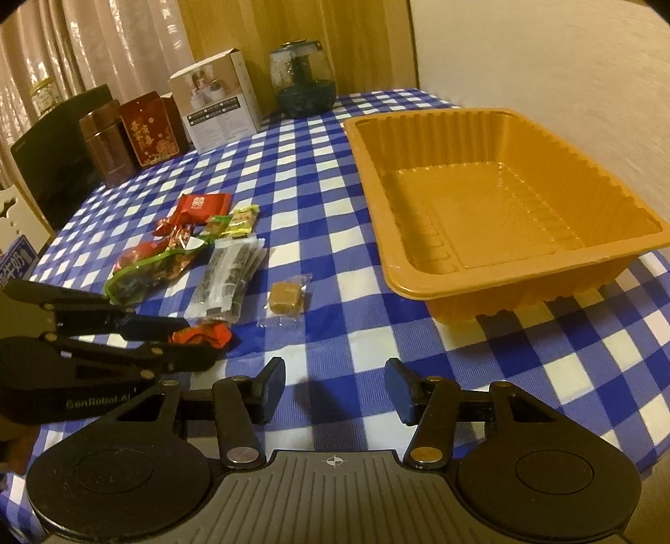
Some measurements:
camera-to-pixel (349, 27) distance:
52 cm
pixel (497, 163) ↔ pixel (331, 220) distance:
22 cm
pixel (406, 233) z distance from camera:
25 cm
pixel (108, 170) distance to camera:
53 cm
